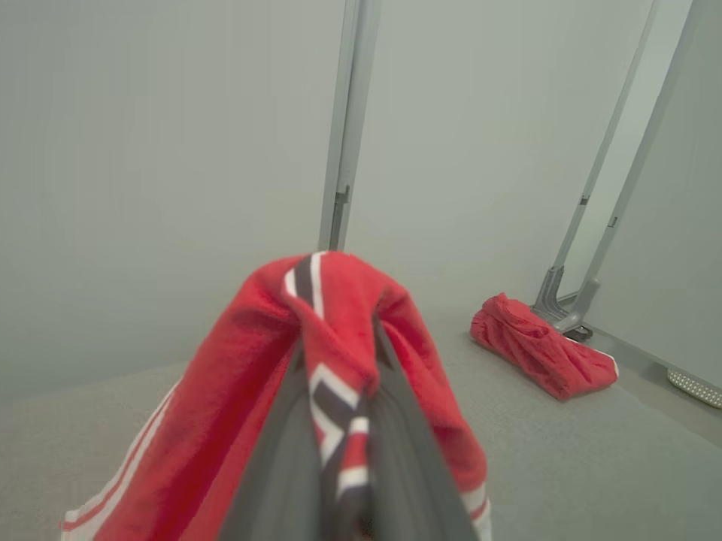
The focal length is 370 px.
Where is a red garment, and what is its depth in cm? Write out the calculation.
Position in the image: (568, 367)
Edges: (529, 375), (555, 331)
Span in pixels = sqrt((555 - 529)^2 + (375 - 331)^2) = 51 px
True span: about 6.0 cm
Distance = focal length * true span / span in pixels = 370 * 6.0 / 51 = 43.5 cm
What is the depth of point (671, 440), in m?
0.39
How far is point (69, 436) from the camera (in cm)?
28.5
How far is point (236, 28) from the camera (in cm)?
51.1
